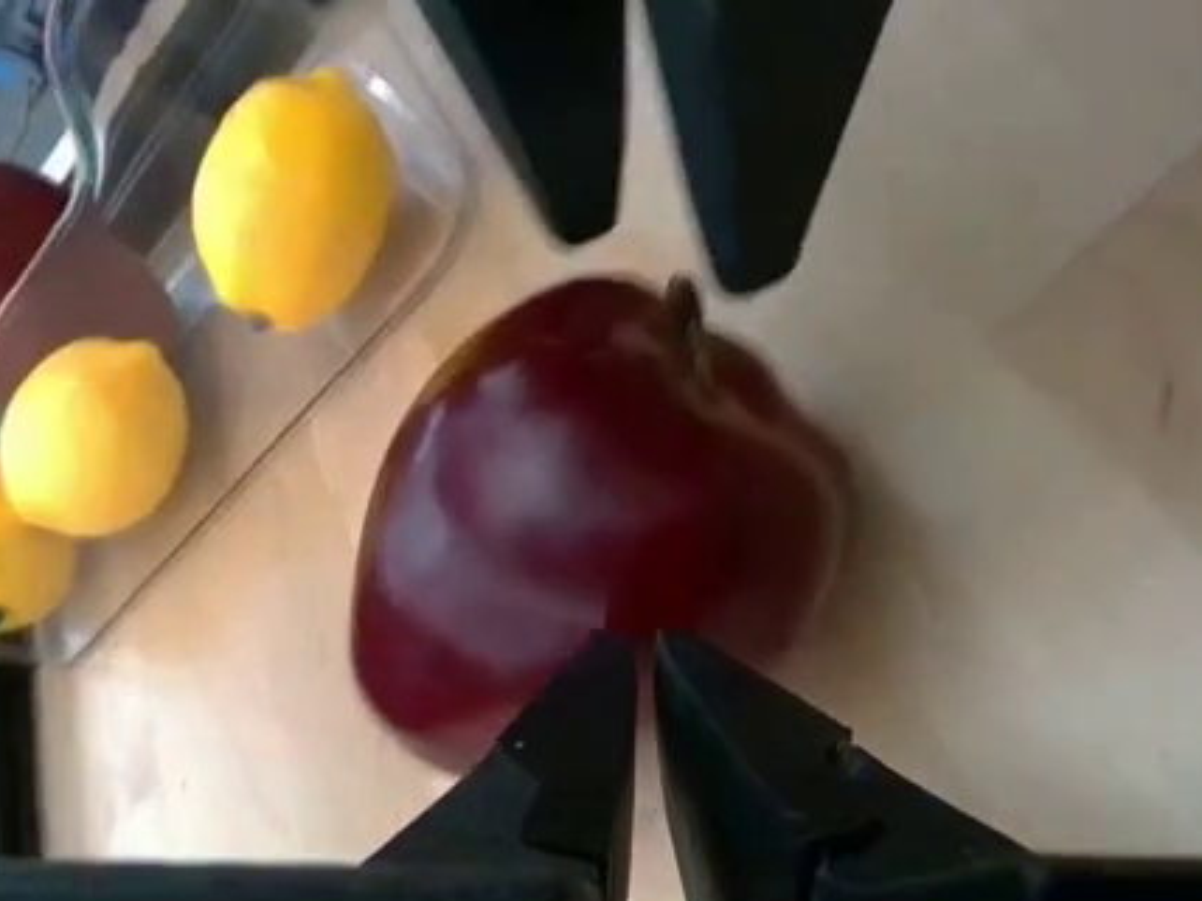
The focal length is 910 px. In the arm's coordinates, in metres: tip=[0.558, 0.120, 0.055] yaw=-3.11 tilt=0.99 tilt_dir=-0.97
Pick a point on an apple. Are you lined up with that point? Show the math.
Apple: pixel (596, 520)
Spot straight below the gripper: (848, 738)
Gap right in the image: about -0.004 m
Gap up in the image: about 0.020 m
Image right, in the arm's axes = (cos(yaw), sin(yaw)) = (cos(-3.11), sin(-3.11)) = (-1.000, -0.032)
Image up, in the arm's axes = (-sin(yaw), cos(yaw)) = (0.032, -1.000)
Move = gap right * image right + gap up * image up = -0.004 * (-1.000, -0.032) + 0.020 * (0.032, -1.000) = (0.005, -0.020) m
Goal = tip + move = (0.558, 0.120) + (0.005, -0.020) = (0.563, 0.100) m
Distance to move = sqrt(0.005^2 + (-0.020)^2) = 0.021 m
Lined up (within 0.02 m)? 0.021 >= 0.02, so no
